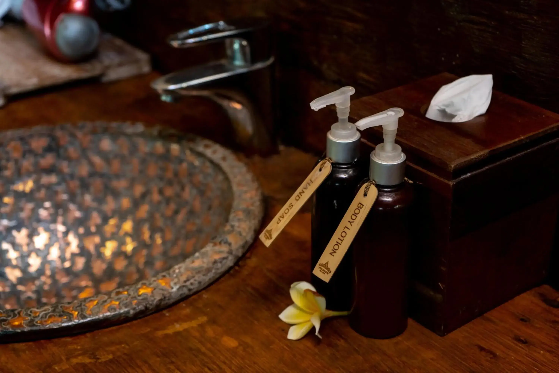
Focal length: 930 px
Along whichever side is longest, how long is the amber pump bottle located at <383, 240>?
179 millimetres
For a 30 millimetres opening, is the wooden hang tag located at <346, 232> narrow enough? (yes/no)
yes
Looking at this photo, what's the depth of the pump dispenser nozzle located at <386, 150>?
706 millimetres
The amber pump bottle located at <383, 240>: how wide?
42 millimetres
